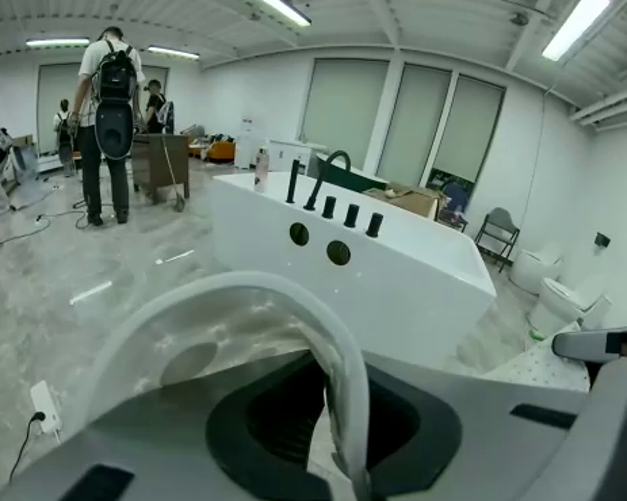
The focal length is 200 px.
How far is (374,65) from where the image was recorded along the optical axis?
2.78 metres

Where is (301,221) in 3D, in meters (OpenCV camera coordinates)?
(-0.053, -0.125, 0.872)

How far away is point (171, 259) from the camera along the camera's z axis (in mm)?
1274

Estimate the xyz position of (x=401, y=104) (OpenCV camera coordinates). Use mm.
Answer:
(1468, -2476, 2848)

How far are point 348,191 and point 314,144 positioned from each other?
291.8cm

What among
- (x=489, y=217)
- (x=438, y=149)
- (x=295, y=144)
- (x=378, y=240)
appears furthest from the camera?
(x=295, y=144)

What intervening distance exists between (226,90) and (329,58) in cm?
304.3

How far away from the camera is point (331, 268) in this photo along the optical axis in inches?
34.09

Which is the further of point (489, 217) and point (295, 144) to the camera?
point (295, 144)

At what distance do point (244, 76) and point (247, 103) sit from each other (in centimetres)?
76.7

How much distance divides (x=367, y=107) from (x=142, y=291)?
401.6 centimetres

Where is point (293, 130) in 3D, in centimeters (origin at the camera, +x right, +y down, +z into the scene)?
(-44.9, -253.8, 396.1)

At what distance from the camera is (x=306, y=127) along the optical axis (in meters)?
3.87

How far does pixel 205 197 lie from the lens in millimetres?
2460

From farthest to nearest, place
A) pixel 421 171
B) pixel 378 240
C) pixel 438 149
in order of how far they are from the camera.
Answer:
pixel 421 171, pixel 438 149, pixel 378 240

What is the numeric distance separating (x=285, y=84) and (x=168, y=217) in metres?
3.84

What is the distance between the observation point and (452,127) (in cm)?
253.2

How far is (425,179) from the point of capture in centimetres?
298.4

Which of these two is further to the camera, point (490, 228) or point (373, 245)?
point (490, 228)

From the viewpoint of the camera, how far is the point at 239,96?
14.256 feet

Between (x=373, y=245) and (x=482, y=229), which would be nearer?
(x=373, y=245)

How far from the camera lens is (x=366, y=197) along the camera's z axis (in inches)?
53.95

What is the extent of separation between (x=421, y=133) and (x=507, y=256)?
91.78 inches
